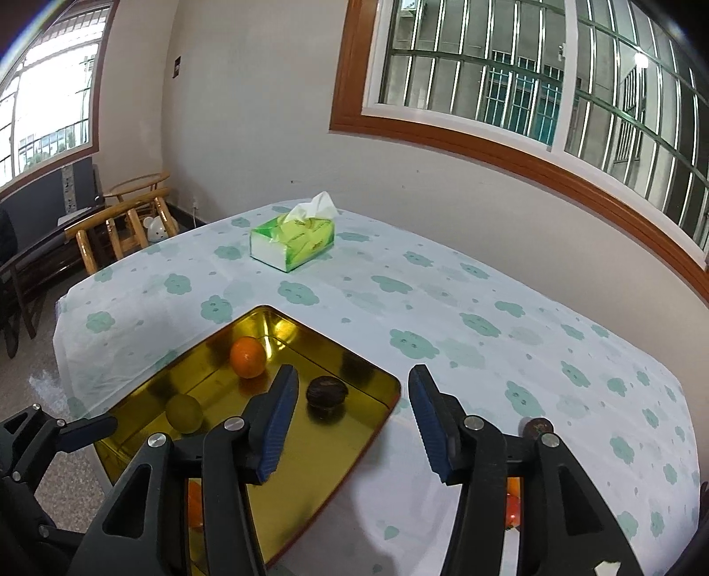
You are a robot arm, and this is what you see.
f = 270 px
point (533,215) depth (from camera) ... 60.9 cm
extra camera distance point (194,220) compared to point (555,281) ... 121.4 cm
sensor-to-point (182,145) distance ... 159.8 cm
point (263,319) distance to camera ... 29.2 cm
